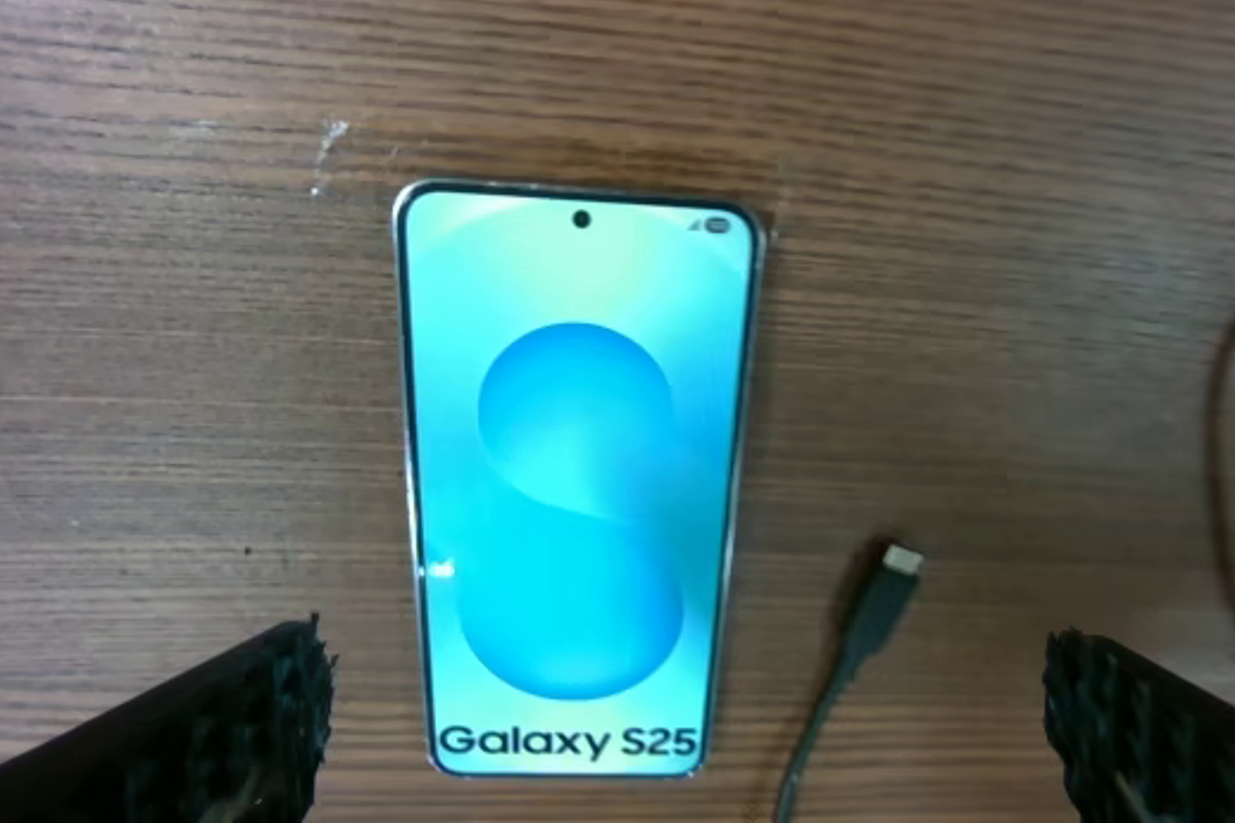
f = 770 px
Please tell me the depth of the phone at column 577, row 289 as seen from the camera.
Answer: 15.0 cm.
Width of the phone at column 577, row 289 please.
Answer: 7.0 cm.
